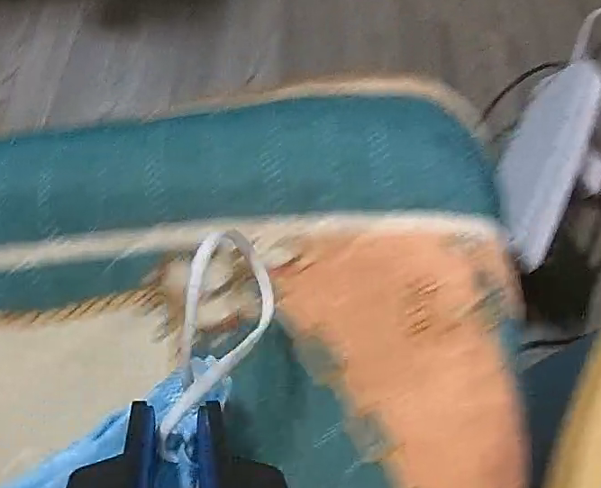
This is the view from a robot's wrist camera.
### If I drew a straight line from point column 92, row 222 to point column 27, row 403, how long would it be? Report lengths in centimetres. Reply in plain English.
Straight-line distance, point column 92, row 222 to point column 27, row 403: 6.4 centimetres.

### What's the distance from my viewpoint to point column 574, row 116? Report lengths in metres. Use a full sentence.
The camera sees point column 574, row 116 at a depth of 0.416 metres.

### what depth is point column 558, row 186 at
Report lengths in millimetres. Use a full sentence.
Point column 558, row 186 appears at a camera distance of 386 millimetres.

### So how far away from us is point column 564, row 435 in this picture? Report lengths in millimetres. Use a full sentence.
In this image, the depth of point column 564, row 435 is roughly 140 millimetres.

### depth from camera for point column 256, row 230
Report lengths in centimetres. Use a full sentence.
Seen from the camera, point column 256, row 230 lies at a depth of 17.3 centimetres.

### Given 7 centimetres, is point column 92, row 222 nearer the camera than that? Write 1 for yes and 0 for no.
0

